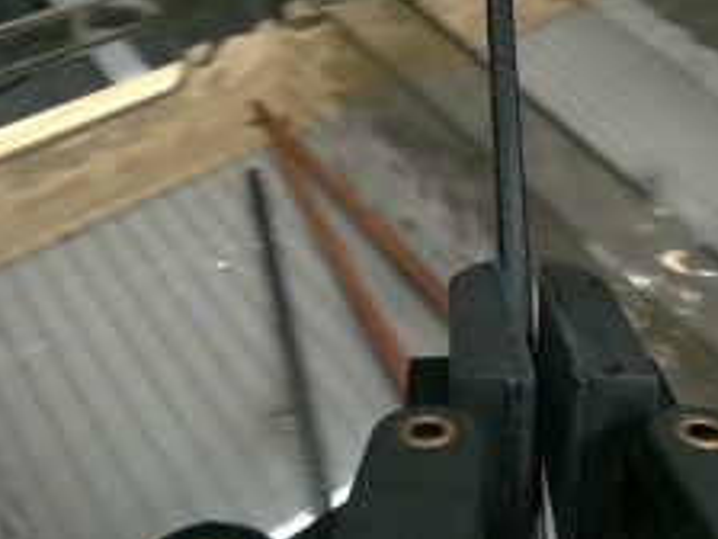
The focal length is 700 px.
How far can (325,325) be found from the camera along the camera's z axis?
9.74 inches

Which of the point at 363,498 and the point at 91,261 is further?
the point at 91,261

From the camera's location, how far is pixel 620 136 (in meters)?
0.300

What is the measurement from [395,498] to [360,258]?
0.667ft

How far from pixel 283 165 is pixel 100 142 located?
0.220ft

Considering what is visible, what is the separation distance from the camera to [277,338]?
0.245 m

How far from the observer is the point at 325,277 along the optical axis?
0.260 metres

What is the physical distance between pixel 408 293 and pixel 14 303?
0.445 ft

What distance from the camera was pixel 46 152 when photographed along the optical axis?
0.266 m

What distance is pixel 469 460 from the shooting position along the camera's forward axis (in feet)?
0.218

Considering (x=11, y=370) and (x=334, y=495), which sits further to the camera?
(x=11, y=370)

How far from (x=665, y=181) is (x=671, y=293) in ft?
0.379

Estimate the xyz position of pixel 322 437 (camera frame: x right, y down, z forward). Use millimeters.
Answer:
(-11, 53, 223)

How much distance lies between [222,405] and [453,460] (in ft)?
0.572

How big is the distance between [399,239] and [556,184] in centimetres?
7.4

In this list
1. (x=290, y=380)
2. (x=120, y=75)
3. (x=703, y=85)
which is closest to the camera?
(x=290, y=380)

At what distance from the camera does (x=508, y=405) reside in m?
0.078

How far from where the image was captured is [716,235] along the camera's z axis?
265 millimetres

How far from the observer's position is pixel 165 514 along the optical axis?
0.212 meters

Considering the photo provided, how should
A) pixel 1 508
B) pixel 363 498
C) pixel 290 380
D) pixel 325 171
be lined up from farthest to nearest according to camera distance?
pixel 325 171 → pixel 290 380 → pixel 1 508 → pixel 363 498

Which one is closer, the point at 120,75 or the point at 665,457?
the point at 665,457

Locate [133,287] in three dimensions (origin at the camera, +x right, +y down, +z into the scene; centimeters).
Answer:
(-7.8, 0.6, 26.0)

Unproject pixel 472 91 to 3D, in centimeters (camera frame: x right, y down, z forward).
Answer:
(3.7, -5.8, 22.4)
